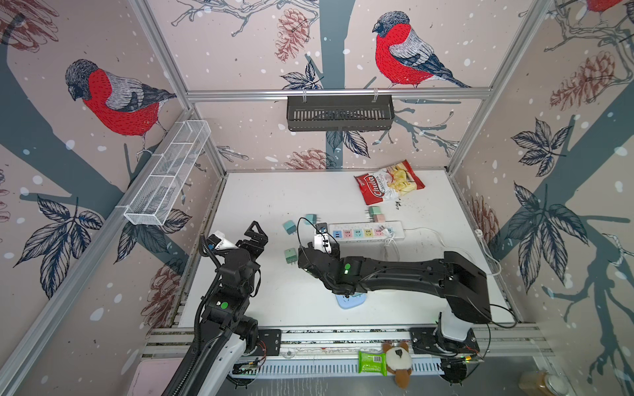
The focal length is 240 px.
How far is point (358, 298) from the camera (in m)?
0.81
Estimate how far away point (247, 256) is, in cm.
56.7
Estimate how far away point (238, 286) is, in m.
0.56
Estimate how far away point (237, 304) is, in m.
0.55
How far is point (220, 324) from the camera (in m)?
0.52
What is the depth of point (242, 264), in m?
0.55
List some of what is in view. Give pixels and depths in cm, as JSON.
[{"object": "red cassava chips bag", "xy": [391, 182], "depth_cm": 110.5}]
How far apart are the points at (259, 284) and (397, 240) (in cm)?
55.0
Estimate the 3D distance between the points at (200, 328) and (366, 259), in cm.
39.2
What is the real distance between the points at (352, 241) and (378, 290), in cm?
41.3
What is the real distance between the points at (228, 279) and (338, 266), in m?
0.26
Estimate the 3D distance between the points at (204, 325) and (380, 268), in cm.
40.4
